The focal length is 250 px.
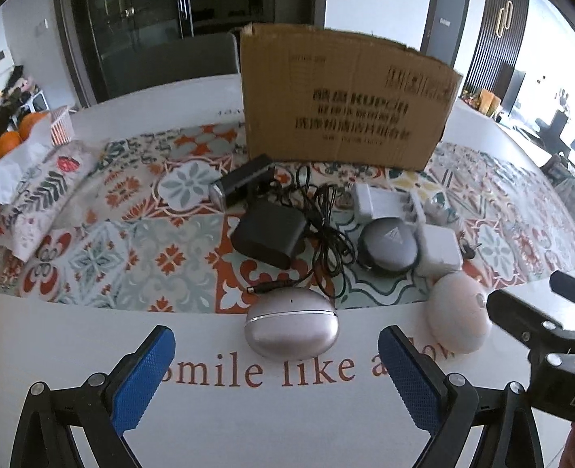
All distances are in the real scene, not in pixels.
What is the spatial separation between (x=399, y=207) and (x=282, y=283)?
0.152 metres

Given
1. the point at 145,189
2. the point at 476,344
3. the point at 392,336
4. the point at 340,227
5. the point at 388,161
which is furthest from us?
the point at 388,161

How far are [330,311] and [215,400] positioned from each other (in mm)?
102

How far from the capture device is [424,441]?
119mm

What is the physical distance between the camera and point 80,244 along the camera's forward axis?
0.210 meters

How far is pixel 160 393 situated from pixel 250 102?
26.9cm

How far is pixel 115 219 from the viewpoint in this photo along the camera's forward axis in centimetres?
23.0

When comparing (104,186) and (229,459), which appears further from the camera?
(104,186)

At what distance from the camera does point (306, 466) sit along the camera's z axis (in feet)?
0.369

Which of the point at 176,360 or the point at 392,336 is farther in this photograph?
the point at 176,360

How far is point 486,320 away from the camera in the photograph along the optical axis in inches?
5.79

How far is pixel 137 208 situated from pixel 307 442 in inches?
10.86

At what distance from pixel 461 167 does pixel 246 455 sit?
46.5cm

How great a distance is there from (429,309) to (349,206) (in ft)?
0.423

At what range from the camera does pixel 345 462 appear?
0.374ft

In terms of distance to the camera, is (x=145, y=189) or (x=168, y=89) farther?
(x=168, y=89)

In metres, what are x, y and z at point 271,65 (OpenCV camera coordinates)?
(-0.012, -0.156, 0.192)

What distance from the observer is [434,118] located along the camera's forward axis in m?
0.228

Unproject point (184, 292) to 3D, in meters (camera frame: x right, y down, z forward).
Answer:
(-0.084, 0.047, 0.187)

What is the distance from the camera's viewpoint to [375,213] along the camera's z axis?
24.0 cm

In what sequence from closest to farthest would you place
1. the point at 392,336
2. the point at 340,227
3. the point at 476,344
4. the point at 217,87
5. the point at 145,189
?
the point at 392,336 < the point at 476,344 < the point at 340,227 < the point at 145,189 < the point at 217,87

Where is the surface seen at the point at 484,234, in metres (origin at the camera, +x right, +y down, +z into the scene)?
(0.254, -0.007, 0.246)

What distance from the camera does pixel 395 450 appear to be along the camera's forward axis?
117 millimetres
